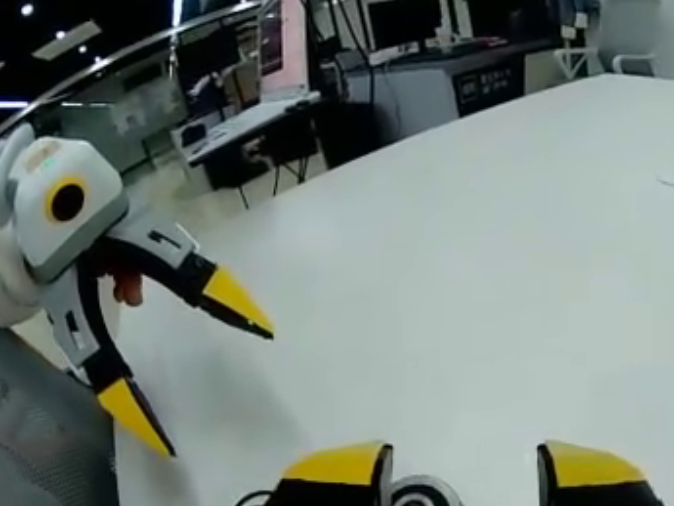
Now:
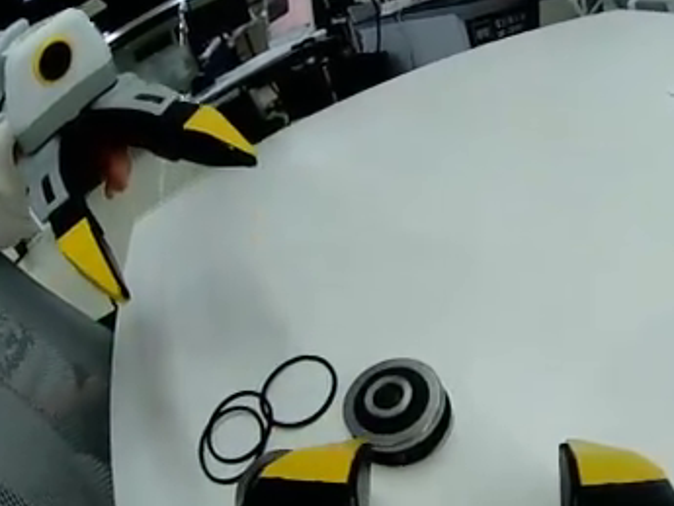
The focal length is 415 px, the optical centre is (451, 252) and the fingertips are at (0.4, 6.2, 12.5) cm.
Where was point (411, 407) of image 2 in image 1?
out of view
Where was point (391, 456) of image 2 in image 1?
out of view
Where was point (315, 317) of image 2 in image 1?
[320, 406]
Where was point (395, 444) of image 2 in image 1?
out of view
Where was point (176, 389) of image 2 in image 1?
[187, 472]
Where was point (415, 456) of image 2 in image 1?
out of view
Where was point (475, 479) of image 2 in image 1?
out of view
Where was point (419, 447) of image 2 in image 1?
out of view
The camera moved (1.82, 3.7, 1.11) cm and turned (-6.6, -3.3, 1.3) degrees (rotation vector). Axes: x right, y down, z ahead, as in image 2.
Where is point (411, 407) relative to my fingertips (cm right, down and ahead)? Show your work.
Same point in image 1: out of view, so can't triangulate
Depth ≈ 14.6 cm
Right of the camera ≈ -1.5 cm
Down from the camera ≈ 5.8 cm
From the fingertips = (right, down, depth) - fingertips = (-1.5, 5.8, 14.6) - (0.4, 6.2, 12.5) = (-1.9, -0.4, 2.1) cm
Would the fingertips close on that exact spot? no
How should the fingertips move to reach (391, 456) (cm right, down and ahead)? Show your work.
Same point in image 1: out of view, so can't triangulate
Depth ≈ 14.2 cm
Right of the camera ≈ -2.2 cm
Down from the camera ≈ 7.7 cm
From the fingertips = (right, down, depth) - fingertips = (-2.2, 7.7, 14.2) - (0.4, 6.2, 12.5) = (-2.6, 1.5, 1.7) cm
Would the fingertips close on that exact spot? no
